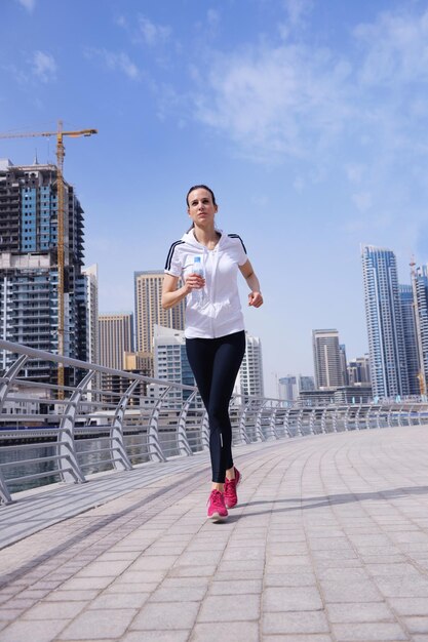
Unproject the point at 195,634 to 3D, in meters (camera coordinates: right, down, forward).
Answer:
(-0.05, 0.92, 1.77)

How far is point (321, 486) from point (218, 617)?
368 centimetres

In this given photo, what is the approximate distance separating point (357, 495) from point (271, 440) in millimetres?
12836

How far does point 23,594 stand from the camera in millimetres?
2287

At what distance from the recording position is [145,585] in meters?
2.35

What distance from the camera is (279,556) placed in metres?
2.73

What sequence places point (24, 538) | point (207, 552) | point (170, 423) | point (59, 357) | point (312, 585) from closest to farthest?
point (312, 585) < point (207, 552) < point (24, 538) < point (59, 357) < point (170, 423)

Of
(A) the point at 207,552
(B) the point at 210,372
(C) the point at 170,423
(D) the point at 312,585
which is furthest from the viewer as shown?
(C) the point at 170,423

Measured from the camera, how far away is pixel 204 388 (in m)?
4.08

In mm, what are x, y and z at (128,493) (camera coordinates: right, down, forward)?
(-744, 1511, 5281)

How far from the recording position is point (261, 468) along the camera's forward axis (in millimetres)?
7449

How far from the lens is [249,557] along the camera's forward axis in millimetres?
2729

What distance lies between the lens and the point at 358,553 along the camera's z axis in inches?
107

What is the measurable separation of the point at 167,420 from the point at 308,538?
6.74 m

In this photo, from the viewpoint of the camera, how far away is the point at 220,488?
3.84 meters

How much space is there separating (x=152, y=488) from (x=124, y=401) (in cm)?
219

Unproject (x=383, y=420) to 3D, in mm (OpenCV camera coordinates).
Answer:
(9219, 5447, 32906)

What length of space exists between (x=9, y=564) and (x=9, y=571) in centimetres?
15

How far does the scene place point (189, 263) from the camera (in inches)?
159

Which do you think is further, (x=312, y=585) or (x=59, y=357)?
(x=59, y=357)

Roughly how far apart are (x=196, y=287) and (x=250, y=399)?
11.5 metres

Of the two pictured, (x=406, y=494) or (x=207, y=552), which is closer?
(x=207, y=552)

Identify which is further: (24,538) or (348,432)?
(348,432)
